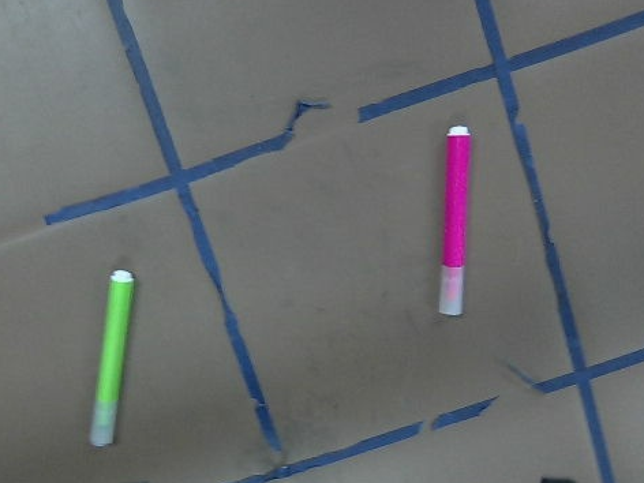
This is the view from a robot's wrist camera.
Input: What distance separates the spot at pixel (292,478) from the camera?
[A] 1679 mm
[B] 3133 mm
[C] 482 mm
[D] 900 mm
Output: C
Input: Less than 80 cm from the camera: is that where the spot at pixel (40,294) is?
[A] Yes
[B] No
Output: A
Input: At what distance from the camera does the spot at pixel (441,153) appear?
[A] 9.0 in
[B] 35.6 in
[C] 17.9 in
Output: C
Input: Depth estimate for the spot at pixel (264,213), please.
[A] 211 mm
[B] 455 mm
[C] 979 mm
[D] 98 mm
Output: B
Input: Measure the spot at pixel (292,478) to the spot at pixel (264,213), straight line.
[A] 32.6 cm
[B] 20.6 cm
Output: B
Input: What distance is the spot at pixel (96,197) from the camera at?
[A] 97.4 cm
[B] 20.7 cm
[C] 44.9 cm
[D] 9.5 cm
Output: C
